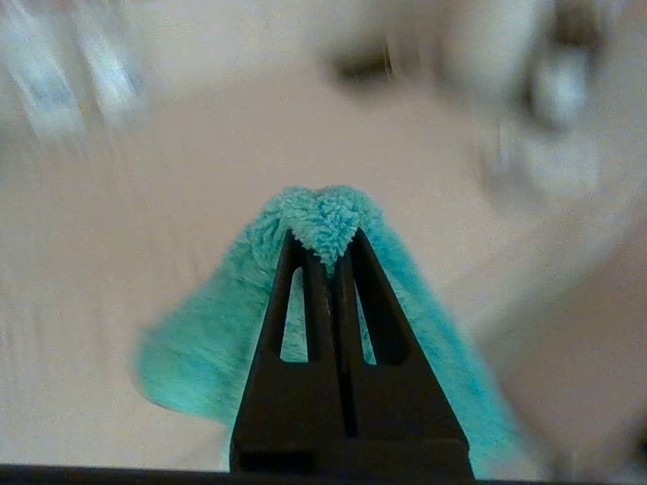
Find the distance between point (131, 307) and the camera. Round it. Write numbers in words.
thirty-eight centimetres
How far back from the lens is the cloth at (323, 215)? Round it. Write numbers in words.
twelve centimetres
Note to self: check how much farther point (610, 204) is from the camera than point (131, 268). Round it. Write numbers in words.
seventeen centimetres
